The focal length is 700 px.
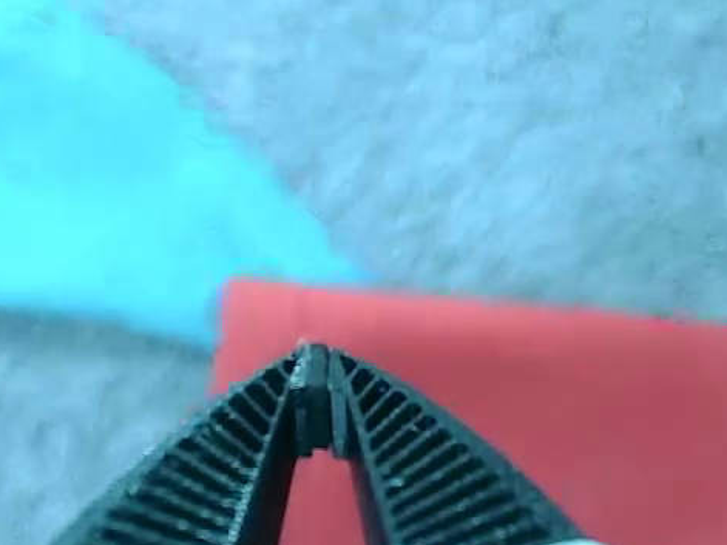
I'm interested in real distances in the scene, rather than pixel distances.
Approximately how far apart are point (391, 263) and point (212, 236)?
0.044 metres

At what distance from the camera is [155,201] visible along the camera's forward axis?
16.7cm

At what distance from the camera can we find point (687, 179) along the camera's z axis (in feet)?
0.615

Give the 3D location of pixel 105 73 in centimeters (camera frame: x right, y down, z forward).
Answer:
(-6.4, -4.9, 17.3)

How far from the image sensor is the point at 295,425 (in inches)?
4.50

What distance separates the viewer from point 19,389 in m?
0.163

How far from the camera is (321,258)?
17.3cm

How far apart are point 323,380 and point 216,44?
0.106 metres

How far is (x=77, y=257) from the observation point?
0.162 m

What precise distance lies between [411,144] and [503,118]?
2.6 cm

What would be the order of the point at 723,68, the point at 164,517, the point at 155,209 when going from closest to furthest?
the point at 164,517 < the point at 155,209 < the point at 723,68

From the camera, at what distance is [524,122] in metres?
0.185

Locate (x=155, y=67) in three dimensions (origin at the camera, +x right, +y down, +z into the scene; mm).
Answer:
(-52, -52, 175)

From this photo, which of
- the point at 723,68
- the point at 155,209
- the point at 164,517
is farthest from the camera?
the point at 723,68

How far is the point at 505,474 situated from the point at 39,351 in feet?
0.390

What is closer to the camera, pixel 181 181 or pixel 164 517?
pixel 164 517

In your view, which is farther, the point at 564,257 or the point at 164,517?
the point at 564,257

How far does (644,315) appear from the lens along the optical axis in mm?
180

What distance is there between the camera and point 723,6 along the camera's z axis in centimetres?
19.7

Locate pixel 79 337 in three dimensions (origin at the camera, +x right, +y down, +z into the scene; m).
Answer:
(-0.067, 0.015, 0.166)

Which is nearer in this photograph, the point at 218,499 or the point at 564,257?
the point at 218,499

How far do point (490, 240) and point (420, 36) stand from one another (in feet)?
0.190

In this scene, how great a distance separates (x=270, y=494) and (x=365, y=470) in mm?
15
